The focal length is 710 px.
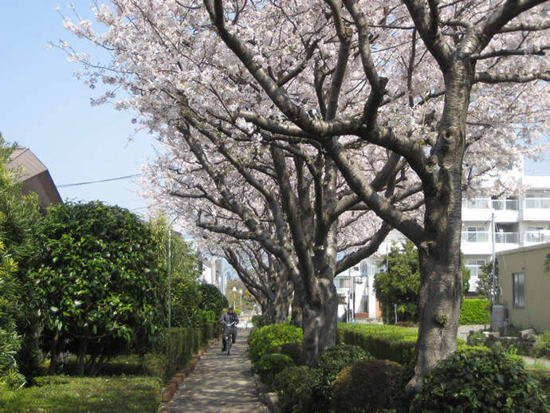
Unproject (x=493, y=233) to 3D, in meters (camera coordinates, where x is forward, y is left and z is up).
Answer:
(36.03, -11.11, -1.36)

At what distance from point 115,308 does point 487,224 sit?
5086cm

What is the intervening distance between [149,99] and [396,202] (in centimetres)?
487

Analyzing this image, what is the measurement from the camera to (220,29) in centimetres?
687

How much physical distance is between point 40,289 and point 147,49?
4291 millimetres

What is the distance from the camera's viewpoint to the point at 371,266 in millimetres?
69812

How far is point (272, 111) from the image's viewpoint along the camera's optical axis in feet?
39.1

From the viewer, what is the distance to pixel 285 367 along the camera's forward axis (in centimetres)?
1443

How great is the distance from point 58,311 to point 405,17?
24.3 feet

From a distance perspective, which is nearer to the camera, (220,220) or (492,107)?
(492,107)

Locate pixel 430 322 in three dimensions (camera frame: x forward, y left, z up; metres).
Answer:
(7.02, -1.54, -1.15)

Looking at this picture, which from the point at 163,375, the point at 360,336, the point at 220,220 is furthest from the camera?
the point at 220,220

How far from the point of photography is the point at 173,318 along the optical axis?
2175 cm

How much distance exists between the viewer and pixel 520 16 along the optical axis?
32.9 ft

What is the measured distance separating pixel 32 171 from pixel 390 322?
33789 mm

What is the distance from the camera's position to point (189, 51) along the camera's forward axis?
11531mm

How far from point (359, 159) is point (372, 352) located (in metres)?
4.98

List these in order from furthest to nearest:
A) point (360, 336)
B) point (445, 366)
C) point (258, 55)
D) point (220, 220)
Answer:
point (220, 220), point (360, 336), point (258, 55), point (445, 366)

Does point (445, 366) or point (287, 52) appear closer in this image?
point (445, 366)

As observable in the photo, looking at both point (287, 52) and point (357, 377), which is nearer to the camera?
point (357, 377)

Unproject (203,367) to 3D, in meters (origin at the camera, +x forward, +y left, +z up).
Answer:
(21.41, 2.15, -4.87)

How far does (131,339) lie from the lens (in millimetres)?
10266

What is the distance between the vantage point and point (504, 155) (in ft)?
49.9
